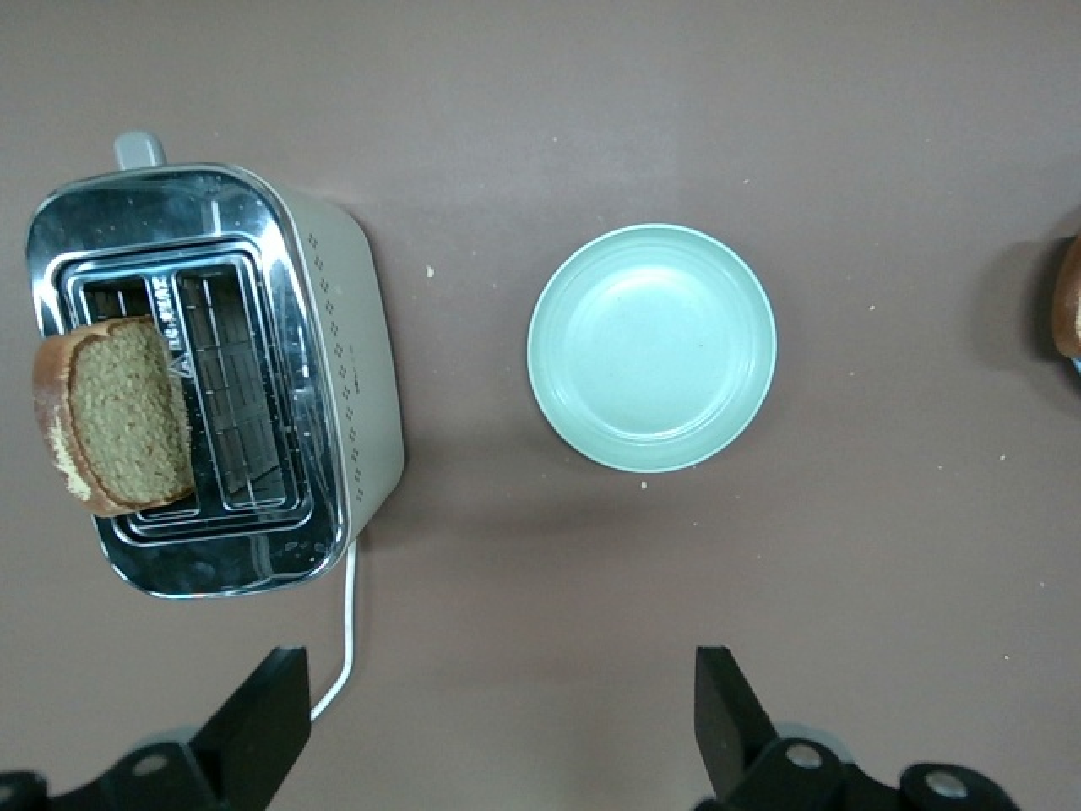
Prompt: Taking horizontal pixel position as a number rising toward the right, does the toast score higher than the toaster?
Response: no

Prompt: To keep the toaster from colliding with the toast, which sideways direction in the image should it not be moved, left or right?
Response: left

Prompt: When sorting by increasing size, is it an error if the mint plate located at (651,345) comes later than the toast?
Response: no

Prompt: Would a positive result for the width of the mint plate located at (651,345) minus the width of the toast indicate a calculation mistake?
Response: no

